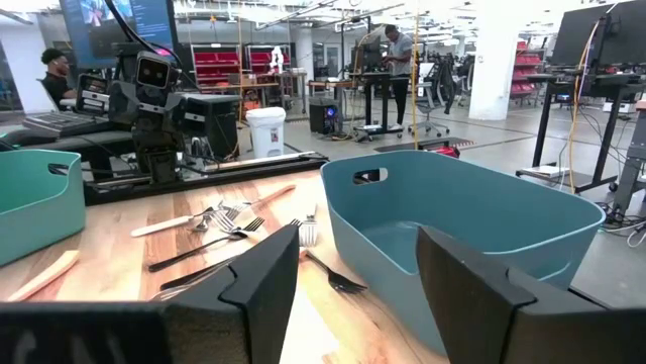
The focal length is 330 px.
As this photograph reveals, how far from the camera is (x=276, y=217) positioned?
1.728 feet

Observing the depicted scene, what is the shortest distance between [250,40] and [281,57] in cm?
50.7

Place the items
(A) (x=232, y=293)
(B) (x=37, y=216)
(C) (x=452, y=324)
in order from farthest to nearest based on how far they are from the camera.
(B) (x=37, y=216), (C) (x=452, y=324), (A) (x=232, y=293)

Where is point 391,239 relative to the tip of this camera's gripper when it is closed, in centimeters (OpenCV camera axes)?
(7.9, 6.1, 35.9)

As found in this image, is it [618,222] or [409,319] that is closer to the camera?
[409,319]

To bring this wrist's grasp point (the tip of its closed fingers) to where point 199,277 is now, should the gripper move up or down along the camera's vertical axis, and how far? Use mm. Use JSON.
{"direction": "down", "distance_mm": 91}

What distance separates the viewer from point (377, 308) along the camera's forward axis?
33.1 cm

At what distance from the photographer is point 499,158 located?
132.79 inches

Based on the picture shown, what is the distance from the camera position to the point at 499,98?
15.845 feet

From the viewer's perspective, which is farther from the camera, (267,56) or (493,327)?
(267,56)

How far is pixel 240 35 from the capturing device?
15.205 feet

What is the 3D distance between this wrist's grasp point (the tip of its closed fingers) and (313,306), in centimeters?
25.1

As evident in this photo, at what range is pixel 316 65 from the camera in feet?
16.831

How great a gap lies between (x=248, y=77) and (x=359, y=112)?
66.11 inches

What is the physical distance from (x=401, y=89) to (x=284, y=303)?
14.832ft

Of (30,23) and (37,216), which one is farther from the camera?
(30,23)

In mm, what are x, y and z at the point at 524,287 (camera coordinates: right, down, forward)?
(39, 21, 66)

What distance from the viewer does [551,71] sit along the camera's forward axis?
268.4cm

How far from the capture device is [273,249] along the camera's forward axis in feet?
0.281

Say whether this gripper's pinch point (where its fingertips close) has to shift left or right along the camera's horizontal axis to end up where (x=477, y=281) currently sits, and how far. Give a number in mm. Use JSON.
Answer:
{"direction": "right", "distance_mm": 23}

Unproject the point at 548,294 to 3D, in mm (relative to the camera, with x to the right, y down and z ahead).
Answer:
(43, 22, 63)

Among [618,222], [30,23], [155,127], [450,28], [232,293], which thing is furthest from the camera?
[450,28]

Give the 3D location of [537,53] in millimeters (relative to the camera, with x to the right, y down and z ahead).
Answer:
(3089, -1919, 4810)

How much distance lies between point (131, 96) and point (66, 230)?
22.3 cm

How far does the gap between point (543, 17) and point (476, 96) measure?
1.350 m

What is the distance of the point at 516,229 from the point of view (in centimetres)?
36.3

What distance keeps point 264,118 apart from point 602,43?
2.657 metres
